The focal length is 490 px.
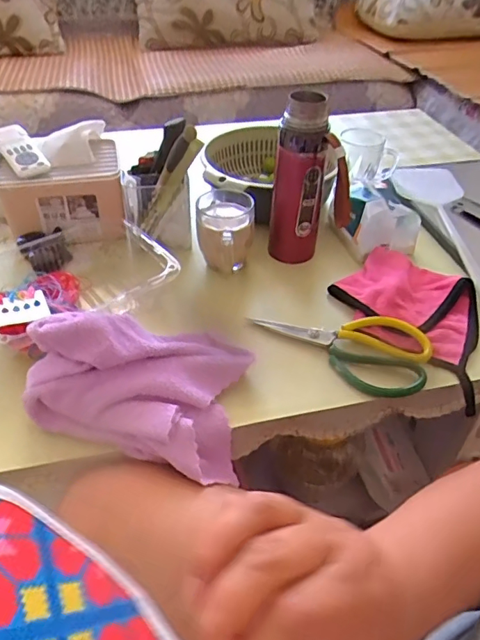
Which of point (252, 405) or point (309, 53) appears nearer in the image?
point (252, 405)

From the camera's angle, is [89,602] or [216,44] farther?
[216,44]

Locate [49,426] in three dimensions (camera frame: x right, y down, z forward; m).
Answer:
(-0.184, 0.102, 0.469)

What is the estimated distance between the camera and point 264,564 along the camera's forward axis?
0.591 feet

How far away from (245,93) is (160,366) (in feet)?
4.076

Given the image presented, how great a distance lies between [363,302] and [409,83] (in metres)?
1.337

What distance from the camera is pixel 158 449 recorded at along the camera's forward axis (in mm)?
453

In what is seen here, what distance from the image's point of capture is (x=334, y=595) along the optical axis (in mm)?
182

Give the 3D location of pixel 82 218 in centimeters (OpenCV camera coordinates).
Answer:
(-22.3, -14.4, 68.9)

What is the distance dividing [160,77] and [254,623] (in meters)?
1.537

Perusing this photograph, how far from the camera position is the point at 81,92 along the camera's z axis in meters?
1.331

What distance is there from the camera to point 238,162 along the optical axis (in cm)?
87.5

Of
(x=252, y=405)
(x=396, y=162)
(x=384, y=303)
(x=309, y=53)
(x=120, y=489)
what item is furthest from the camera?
(x=309, y=53)

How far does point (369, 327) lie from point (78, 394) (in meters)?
0.334

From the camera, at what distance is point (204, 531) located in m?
0.414

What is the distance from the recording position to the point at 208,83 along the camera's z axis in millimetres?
1428

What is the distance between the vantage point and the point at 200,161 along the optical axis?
29.94 inches

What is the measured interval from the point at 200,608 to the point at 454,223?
0.725 m

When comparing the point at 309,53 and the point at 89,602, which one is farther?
the point at 309,53

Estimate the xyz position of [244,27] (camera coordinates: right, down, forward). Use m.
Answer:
(0.016, -1.030, 1.711)

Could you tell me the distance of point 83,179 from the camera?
664mm

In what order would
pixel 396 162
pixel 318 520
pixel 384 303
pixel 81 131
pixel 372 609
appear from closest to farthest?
pixel 372 609 → pixel 318 520 → pixel 384 303 → pixel 81 131 → pixel 396 162

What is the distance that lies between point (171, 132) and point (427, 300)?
0.406m
